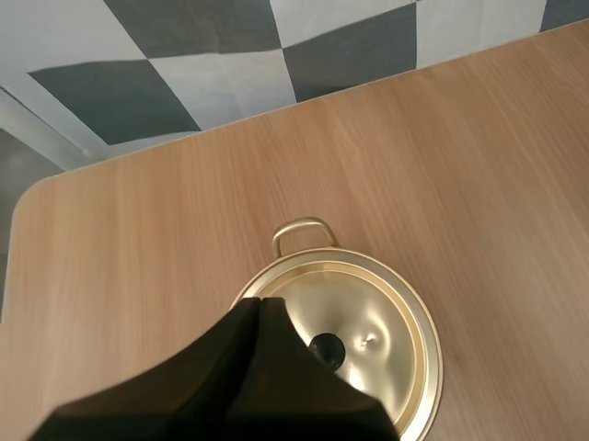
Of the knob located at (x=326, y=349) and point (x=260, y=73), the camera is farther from point (x=260, y=73).
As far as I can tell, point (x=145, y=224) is 42.2cm from the camera.
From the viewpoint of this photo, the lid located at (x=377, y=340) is 29.3cm away.
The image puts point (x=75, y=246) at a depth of 42.6cm.
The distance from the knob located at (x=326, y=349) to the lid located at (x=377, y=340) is 5.9cm.
